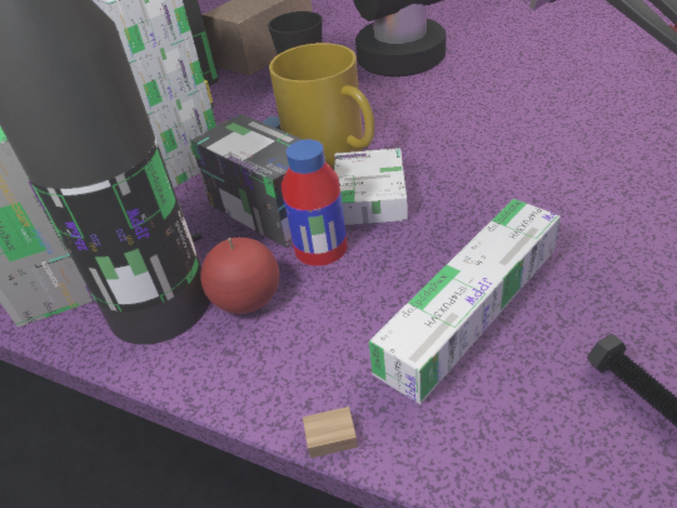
<question>hey which is further back, the mug seen at (322,99) or the bottle seen at (313,205)</question>
<answer>The mug</answer>
<question>Estimate the camera's range to the box seen at (462,300).</question>
<answer>About 17.3 inches</answer>
<question>Which is closer to where the photo was taken from, point (412,257) or point (110,177)?</question>
<answer>Point (110,177)</answer>
<question>Is point (446,119) located more distant from the camera compared to point (38,157)? True or false?</question>
<answer>True</answer>
<question>Which is nearer to us in this shot, point (214,172) or point (389,379)?</question>
<answer>Point (389,379)</answer>
<question>From the camera, how far is point (313,19)?</question>
<answer>About 31.3 inches</answer>
<question>Not the pixel distance, the real one: how far is the box seen at (462,300) from the bottle seen at (313,205)?</question>
<answer>About 5.7 inches</answer>
<question>How far is point (313,19) located from the mug seen at (322,99)?</question>
<answer>About 9.5 inches</answer>
